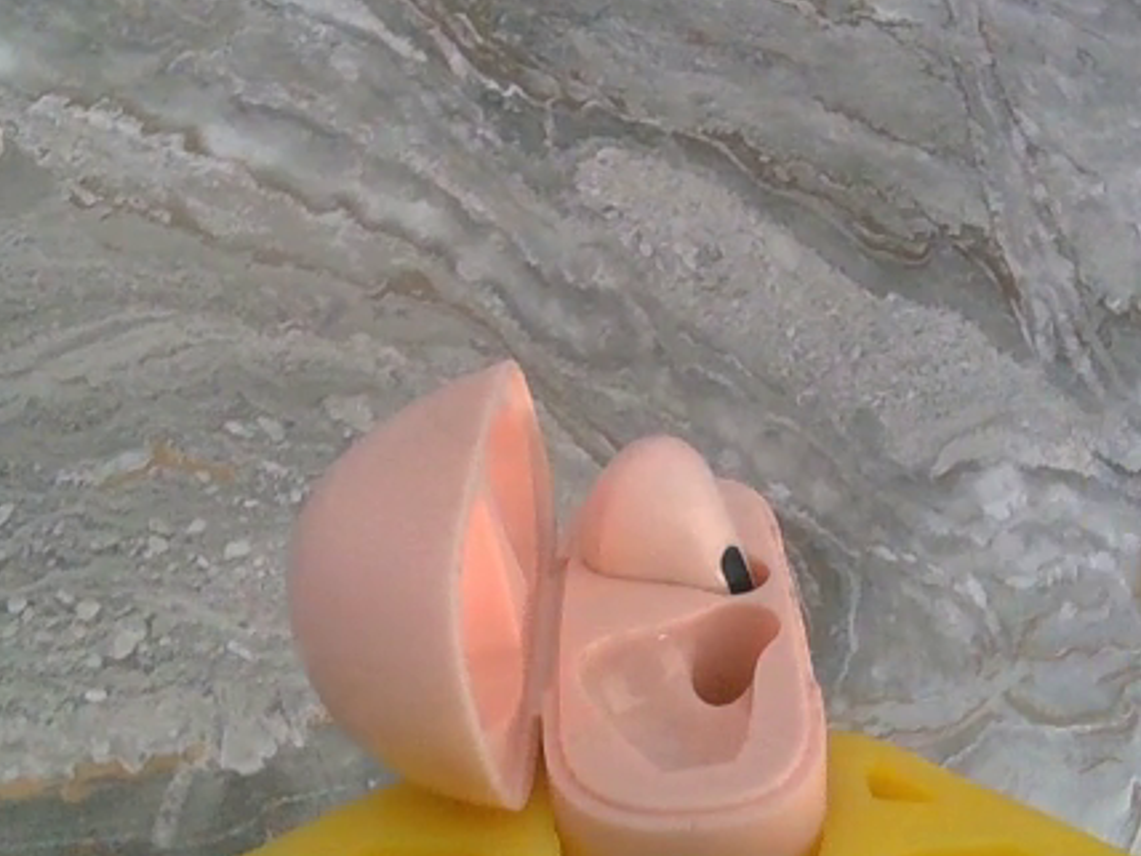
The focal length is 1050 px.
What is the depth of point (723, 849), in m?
0.067
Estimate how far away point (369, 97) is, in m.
0.237
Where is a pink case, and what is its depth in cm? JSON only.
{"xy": [457, 638], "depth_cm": 6.4}
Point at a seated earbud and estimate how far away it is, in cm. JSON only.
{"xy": [651, 524], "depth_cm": 8.8}
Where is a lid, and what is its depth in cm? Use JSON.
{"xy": [422, 564], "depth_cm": 6.8}
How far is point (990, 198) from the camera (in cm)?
36.7
